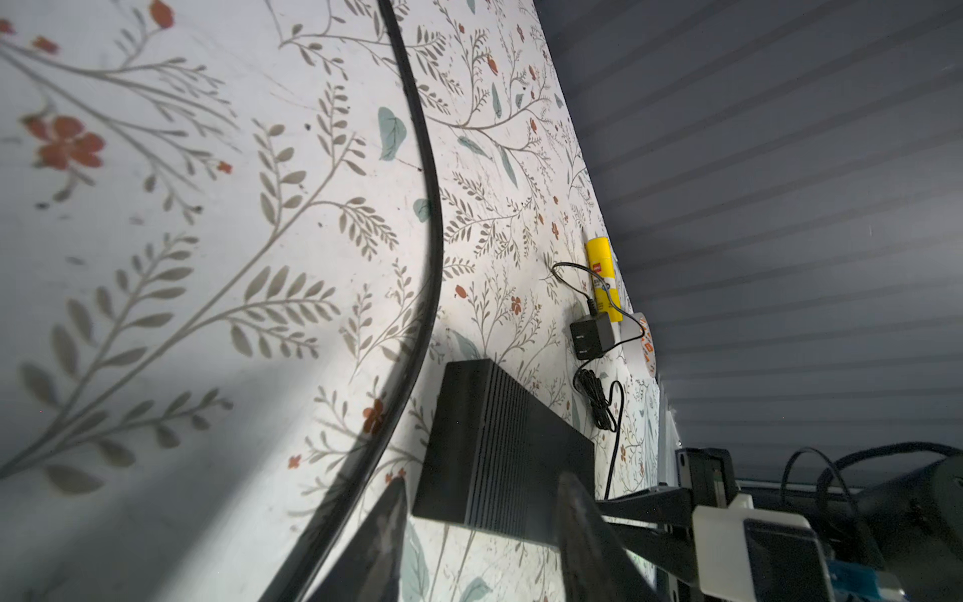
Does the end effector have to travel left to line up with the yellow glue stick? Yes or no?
No.
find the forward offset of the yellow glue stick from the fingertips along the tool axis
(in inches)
About 12.9 inches.
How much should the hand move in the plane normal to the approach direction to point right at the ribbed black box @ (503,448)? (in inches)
Right by 0.5 inches; down by 1.7 inches.
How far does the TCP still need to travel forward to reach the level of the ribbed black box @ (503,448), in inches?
About 2.1 inches.
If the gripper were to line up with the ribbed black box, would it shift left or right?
Right.
